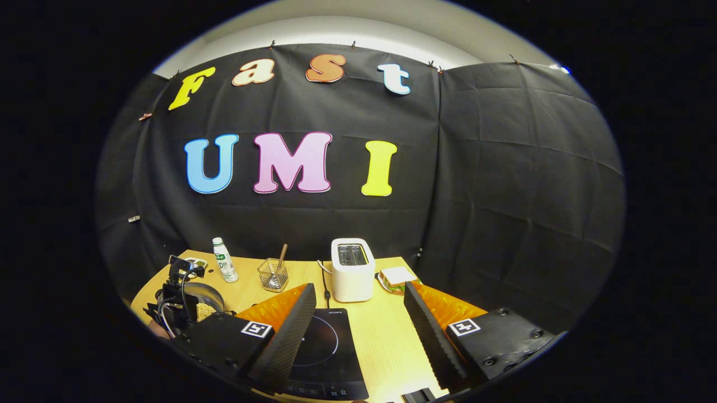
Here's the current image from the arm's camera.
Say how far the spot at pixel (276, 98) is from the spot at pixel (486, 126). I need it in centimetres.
~107.9 cm

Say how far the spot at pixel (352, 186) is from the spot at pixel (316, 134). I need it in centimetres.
About 34.7 cm apart.

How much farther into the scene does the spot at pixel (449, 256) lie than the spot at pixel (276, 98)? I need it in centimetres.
Depth difference is 20.4 cm.

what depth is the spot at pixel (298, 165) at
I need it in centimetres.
That's 79.9 cm.

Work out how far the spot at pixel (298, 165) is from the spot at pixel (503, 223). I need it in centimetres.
It's about 100.7 cm.

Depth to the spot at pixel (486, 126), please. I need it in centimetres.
I'd say 66.3 cm.

